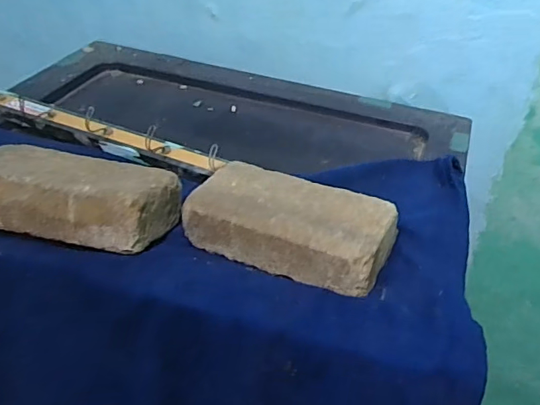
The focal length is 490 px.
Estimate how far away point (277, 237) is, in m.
0.492
